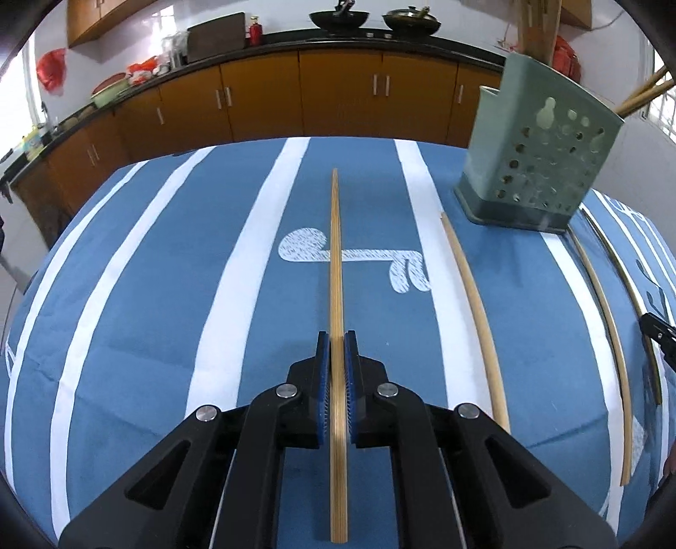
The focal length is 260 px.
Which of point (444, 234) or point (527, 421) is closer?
point (527, 421)

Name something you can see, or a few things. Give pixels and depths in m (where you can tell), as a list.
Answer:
- loose chopstick (473, 304): 0.142 m
- wooden chopstick (336, 262): 0.157 m
- cloth (608, 329)
- green perforated utensil holder (536, 169): 0.144 m
- blue striped tablecloth (148, 295): 0.148 m

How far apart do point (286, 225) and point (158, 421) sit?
0.157 m

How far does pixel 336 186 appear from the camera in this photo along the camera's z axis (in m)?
0.218

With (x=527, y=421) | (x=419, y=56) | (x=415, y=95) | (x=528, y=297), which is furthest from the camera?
(x=415, y=95)

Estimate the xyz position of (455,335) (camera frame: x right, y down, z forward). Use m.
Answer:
(0.066, 0.034, 0.131)

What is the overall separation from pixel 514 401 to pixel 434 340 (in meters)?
0.060

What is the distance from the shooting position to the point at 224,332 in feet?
0.438

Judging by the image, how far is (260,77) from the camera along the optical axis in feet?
3.021

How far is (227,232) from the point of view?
18.5 cm

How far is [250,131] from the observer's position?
1.146 m

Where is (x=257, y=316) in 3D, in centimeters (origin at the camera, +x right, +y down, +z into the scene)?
(-4.5, 2.4, 14.1)

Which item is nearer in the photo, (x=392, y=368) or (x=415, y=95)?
(x=392, y=368)

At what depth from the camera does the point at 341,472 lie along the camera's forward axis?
0.087m

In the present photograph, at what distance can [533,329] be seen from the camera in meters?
0.130

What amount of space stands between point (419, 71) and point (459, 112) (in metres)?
0.308

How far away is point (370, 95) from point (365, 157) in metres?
1.065

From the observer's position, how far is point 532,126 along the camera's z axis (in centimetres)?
11.8
